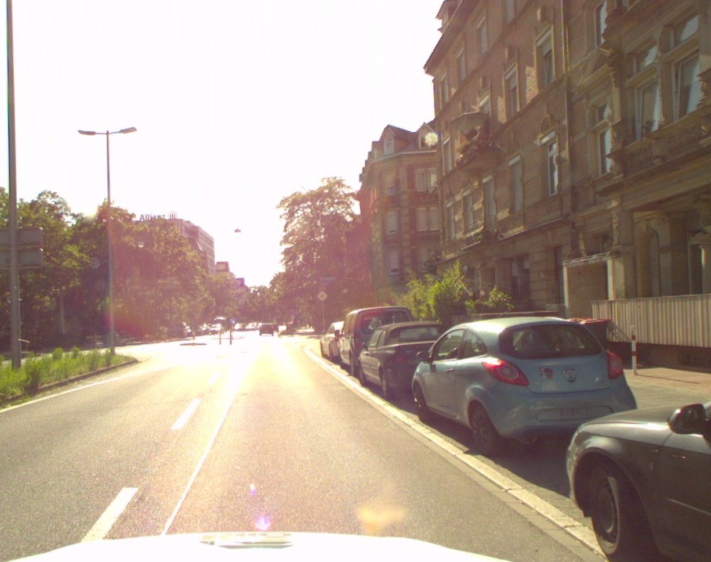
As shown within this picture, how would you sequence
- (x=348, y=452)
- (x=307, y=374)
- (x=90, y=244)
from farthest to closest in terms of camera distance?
(x=90, y=244), (x=307, y=374), (x=348, y=452)

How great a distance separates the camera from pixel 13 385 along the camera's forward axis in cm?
993

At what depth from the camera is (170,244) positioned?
206 ft

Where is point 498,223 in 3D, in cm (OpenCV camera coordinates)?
(575, -236, 2621)

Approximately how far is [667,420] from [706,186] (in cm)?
1163

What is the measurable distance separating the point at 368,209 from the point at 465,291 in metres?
33.1

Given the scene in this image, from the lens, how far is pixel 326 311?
211 feet

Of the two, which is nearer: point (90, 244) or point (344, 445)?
point (344, 445)

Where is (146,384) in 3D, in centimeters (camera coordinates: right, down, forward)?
(-530, 256, 1328)

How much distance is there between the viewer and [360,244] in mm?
73666

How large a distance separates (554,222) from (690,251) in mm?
5401

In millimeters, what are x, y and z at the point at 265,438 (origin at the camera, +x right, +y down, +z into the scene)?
(-1215, 2039, 7185)

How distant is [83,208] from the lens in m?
57.0

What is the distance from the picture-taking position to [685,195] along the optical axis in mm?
15151

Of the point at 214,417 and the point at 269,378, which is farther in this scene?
the point at 269,378

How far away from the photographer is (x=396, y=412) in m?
9.63

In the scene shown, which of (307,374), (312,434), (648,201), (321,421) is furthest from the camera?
(307,374)

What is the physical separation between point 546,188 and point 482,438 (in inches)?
674

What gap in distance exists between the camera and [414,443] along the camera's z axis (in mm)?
7173

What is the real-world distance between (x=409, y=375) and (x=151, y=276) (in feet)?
170

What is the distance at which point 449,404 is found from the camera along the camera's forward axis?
24.8 ft

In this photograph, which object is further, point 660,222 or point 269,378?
point 660,222

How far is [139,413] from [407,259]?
142 feet
